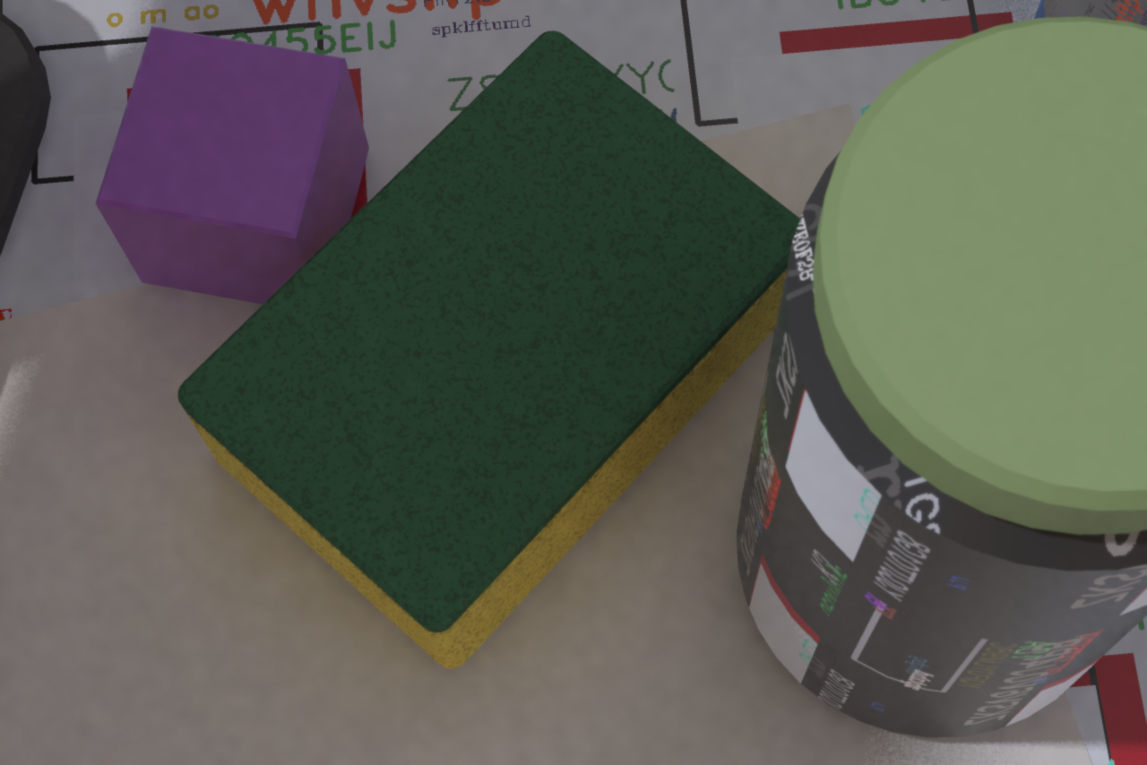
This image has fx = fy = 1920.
In this image, the depth of the block seen at (x=231, y=163) is roughly 39 centimetres.
In this image, the depth of the point at (x=48, y=385) is roughly 42 centimetres.
In this image, the depth of the sponge seen at (x=496, y=344) is roughly 37 centimetres.
